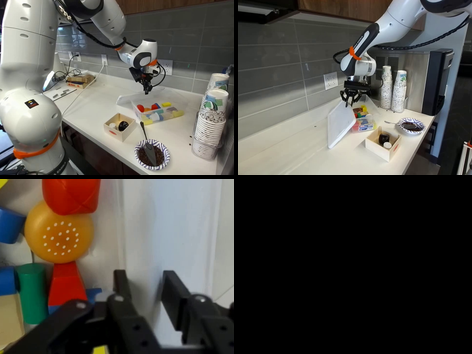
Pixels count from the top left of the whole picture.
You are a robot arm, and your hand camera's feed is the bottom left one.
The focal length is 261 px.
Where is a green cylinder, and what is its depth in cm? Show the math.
Location: (32, 294)
Opposite edges: (19, 296), (46, 291)
Size in the image = √((46 - 19)² + (296 - 291)²) = 27 px
Actual size ≈ 2.8 cm
Distance = focal length × actual size / size in the image = 261 × 2.8 / 27 = 27.1 cm
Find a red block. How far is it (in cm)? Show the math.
Location: (71, 182)
Opposite edges: (42, 182), (100, 182)
Size in the image = 100 - 42 = 58 px
Actual size ≈ 5.0 cm
Distance = focal length × actual size / size in the image = 261 × 5.0 / 58 = 22.5 cm
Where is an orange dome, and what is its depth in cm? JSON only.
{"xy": [60, 232], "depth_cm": 25.7}
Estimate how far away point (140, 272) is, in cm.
15.8
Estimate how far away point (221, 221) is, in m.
0.324
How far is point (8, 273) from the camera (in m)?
0.258
